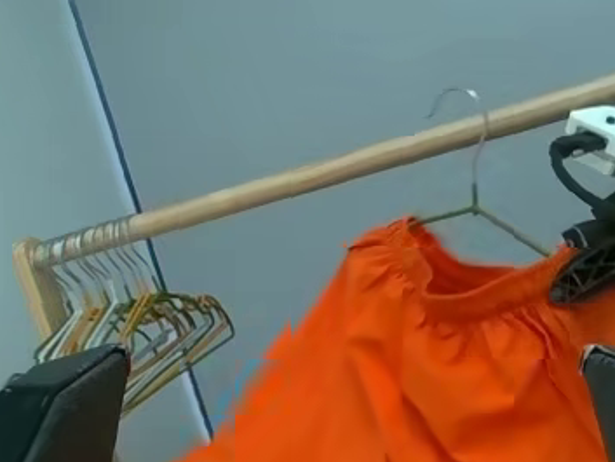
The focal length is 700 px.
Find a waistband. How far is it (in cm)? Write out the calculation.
Position in the image: (439, 286)
Edges: (399, 262), (548, 290)
Span in the image = √((548 - 399)² + (290 - 262)²) = 152 px
True span ≈ 11.8 cm
Depth = focal length · true span / span in the image = 700 · 11.8 / 152 = 54.3 cm
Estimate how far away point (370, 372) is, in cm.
54.0
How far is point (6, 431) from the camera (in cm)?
7.3
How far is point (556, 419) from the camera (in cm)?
47.7
